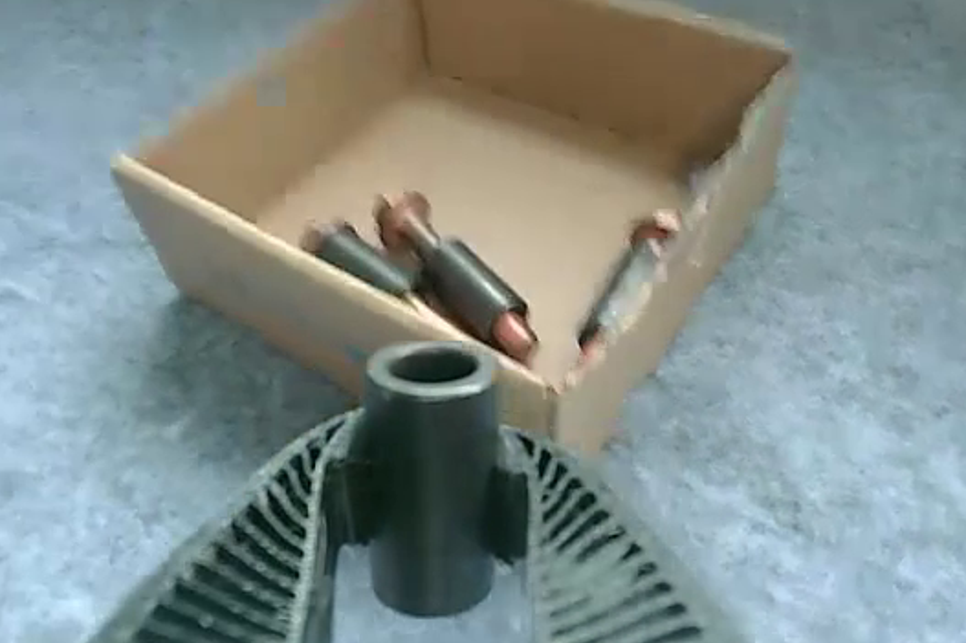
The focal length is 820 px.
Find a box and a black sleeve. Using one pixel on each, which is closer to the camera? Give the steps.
Box: at (263, 292), depth ≈ 23.1 cm
Black sleeve: at (429, 475), depth ≈ 10.8 cm
Comparison: 10.8 < 23.1
Answer: black sleeve
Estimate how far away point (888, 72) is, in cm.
33.1
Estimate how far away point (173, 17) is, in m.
0.416
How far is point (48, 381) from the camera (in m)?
0.259
